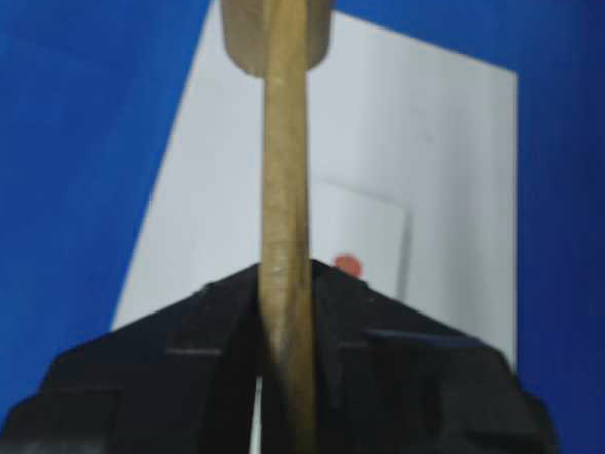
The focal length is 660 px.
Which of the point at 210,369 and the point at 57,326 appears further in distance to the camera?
the point at 57,326

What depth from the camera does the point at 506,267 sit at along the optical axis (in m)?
0.400

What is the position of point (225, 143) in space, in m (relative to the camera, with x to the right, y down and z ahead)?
(-0.046, -0.050, 0.392)

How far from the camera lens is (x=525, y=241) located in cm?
41.2

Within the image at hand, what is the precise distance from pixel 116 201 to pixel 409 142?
187mm

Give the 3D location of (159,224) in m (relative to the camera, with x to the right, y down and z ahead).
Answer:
(-0.078, -0.001, 0.359)

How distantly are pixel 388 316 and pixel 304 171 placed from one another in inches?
1.86

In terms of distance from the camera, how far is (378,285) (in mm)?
356

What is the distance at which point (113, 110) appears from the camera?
0.385 meters

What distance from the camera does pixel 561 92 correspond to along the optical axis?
47.9 cm

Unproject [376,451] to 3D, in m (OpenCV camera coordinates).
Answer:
(0.008, 0.023, 0.068)

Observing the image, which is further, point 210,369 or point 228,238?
point 228,238

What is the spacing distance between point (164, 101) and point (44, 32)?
8.5cm

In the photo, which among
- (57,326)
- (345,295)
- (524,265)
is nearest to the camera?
(345,295)

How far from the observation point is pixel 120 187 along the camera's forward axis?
363 millimetres

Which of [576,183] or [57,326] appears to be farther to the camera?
[576,183]

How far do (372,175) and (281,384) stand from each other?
0.970 ft

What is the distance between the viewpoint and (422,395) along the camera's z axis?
7.0 centimetres

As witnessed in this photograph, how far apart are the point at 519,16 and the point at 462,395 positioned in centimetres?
49.4

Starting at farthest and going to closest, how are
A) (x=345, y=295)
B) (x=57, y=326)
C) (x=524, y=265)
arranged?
1. (x=524, y=265)
2. (x=57, y=326)
3. (x=345, y=295)

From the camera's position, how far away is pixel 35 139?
1.196ft

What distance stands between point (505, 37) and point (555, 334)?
0.748 ft

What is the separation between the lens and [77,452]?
0.062 meters
